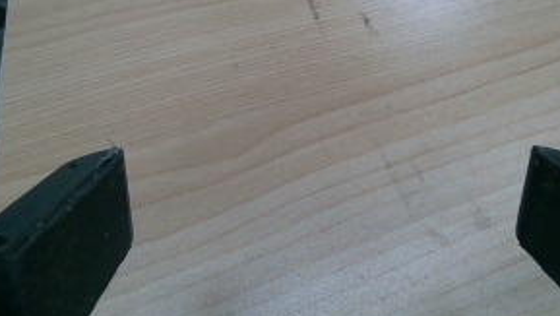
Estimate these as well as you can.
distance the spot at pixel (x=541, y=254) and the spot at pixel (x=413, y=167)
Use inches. 2.8 inches.
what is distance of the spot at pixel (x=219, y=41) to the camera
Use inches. 7.7 inches.
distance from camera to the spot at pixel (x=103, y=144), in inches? 6.7 inches.
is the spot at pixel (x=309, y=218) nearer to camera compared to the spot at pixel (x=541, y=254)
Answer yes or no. No.
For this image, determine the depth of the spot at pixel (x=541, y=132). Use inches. 6.2 inches.
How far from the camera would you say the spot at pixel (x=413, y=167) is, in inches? 6.1 inches.
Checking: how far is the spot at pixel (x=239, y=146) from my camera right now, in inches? 6.5 inches.
